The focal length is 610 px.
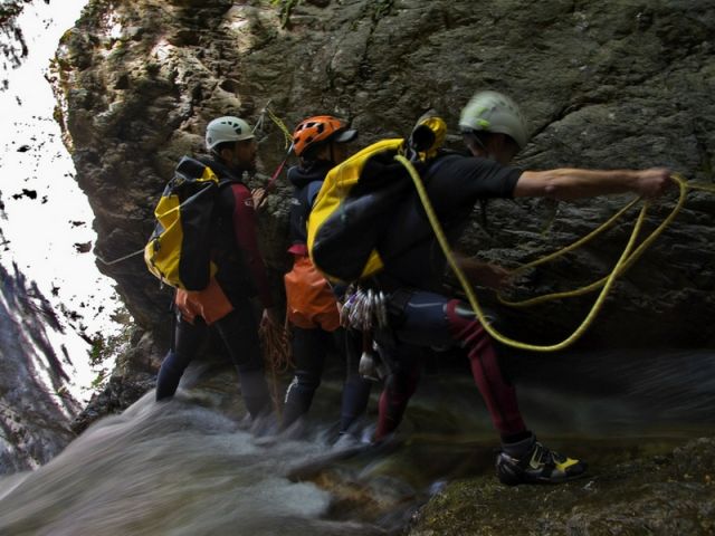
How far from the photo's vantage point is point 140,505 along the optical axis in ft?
13.9

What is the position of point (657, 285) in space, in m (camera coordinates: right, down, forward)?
(2.11, 0.12, 4.33)

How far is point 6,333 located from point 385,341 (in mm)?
11621

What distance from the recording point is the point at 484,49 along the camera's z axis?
4.88 m

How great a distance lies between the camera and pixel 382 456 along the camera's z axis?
4141 mm

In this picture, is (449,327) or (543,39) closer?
(449,327)

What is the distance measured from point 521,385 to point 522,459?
2.31 meters

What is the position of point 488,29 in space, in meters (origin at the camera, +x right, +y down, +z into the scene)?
(1.05, -1.91, 4.92)

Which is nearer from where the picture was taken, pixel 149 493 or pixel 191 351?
pixel 149 493

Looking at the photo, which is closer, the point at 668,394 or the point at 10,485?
the point at 668,394

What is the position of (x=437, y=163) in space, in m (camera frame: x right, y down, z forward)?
(0.40, -0.52, 3.09)

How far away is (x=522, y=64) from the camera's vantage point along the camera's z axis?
4.71 meters

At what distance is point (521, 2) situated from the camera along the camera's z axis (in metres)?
4.88

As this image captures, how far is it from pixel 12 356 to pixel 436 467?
11.1m

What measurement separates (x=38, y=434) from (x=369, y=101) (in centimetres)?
876

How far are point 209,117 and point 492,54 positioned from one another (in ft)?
9.77

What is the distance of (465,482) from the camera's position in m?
3.37

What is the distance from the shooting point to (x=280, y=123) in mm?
5859

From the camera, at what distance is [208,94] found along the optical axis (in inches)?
252

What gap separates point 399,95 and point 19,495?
4.97 meters

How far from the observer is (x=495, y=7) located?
4.97 meters

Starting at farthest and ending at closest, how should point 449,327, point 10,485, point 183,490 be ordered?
1. point 10,485
2. point 183,490
3. point 449,327

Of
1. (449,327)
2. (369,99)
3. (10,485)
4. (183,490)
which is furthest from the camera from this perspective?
(10,485)
